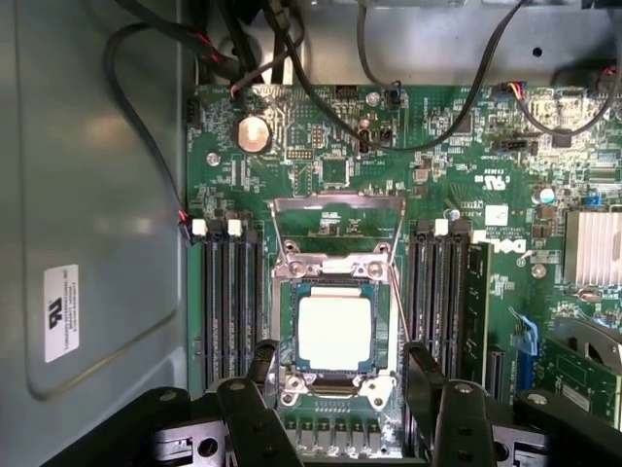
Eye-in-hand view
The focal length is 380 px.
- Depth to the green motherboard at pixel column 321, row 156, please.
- Approximately 227mm.
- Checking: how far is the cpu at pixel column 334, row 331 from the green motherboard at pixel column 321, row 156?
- Approximately 103mm.
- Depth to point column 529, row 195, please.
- Approximately 223mm.
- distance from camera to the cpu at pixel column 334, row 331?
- Approximately 225mm.
